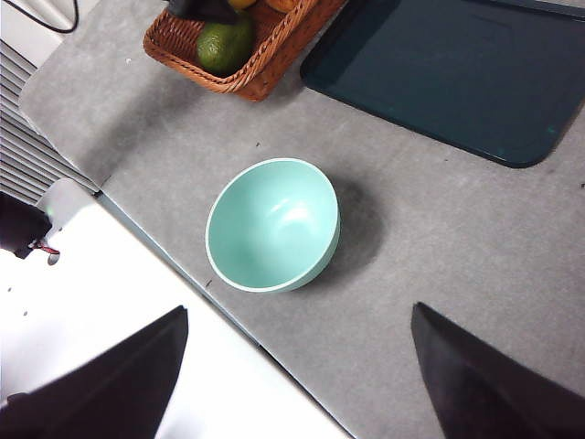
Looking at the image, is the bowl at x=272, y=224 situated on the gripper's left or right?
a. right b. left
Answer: b
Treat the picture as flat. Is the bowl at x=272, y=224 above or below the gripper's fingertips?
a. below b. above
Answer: b
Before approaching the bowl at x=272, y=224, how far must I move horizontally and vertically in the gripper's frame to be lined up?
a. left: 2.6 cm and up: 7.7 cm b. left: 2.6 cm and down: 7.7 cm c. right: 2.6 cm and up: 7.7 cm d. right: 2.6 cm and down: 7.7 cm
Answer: b
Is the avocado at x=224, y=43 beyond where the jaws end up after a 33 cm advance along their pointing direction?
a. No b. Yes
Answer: b
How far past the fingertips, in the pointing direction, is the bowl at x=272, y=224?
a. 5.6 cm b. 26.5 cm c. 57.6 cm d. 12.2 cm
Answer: b
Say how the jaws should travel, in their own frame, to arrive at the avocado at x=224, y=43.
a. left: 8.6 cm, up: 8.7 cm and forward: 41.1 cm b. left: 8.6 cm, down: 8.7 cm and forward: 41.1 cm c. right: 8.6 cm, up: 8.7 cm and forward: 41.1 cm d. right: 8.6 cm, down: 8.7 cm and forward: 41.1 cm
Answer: a
